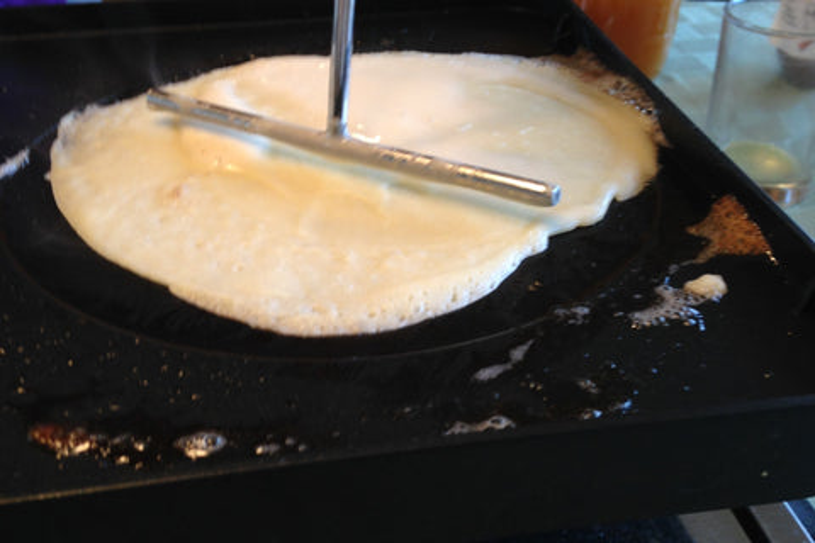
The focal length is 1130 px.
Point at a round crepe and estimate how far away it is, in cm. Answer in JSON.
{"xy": [345, 211], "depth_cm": 50.5}
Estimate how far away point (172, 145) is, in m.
0.554
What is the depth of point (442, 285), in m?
0.463
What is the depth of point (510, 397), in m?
0.412
